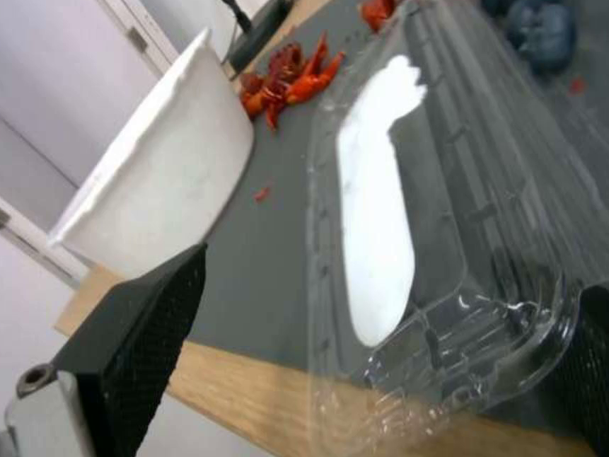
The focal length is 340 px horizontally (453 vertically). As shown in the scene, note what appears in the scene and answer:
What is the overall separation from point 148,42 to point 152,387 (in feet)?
3.033

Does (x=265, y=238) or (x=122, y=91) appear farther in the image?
(x=122, y=91)

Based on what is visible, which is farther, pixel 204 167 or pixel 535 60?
pixel 204 167

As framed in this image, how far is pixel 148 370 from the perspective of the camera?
83 mm

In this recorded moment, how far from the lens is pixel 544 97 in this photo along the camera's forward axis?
0.145 meters

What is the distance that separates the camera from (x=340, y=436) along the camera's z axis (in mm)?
131

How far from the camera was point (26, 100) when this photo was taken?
33.98 inches

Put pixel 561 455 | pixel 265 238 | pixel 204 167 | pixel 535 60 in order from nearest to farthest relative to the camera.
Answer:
pixel 561 455 < pixel 535 60 < pixel 265 238 < pixel 204 167

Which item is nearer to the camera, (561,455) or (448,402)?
(561,455)

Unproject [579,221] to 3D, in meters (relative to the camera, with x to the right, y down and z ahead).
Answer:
(0.090, -0.002, 0.108)

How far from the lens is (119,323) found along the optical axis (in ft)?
0.262

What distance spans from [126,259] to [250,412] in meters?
0.203

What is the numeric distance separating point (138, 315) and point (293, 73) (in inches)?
12.46

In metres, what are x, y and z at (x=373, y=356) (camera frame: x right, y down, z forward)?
(0.028, 0.039, 0.137)

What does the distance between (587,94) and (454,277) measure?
0.080 meters

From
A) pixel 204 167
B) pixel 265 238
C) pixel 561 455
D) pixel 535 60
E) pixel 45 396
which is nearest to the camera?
pixel 45 396

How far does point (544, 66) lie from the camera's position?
0.489 feet

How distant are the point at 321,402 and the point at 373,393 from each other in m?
0.026

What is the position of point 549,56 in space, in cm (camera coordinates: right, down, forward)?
(10.8, -5.6, 14.6)

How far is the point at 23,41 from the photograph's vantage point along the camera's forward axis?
0.810 meters

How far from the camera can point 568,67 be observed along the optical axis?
14.4 centimetres

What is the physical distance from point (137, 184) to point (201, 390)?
14.3 centimetres

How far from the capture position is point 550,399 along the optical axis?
9.3cm
